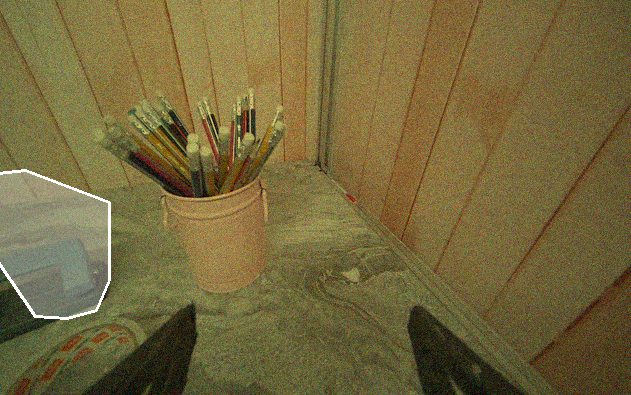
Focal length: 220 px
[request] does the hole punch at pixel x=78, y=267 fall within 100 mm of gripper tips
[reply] No.
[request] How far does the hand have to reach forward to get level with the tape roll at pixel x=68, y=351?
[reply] Roughly 45 mm.
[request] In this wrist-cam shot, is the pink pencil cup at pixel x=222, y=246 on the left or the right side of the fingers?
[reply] Left for the pink pencil cup at pixel x=222, y=246.
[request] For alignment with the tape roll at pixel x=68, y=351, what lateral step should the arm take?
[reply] That's 195 mm left.
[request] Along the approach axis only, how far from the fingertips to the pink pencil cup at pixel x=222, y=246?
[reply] 100 mm in the pointing direction.
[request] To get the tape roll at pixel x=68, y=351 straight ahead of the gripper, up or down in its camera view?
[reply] Head down to aim at the tape roll at pixel x=68, y=351.
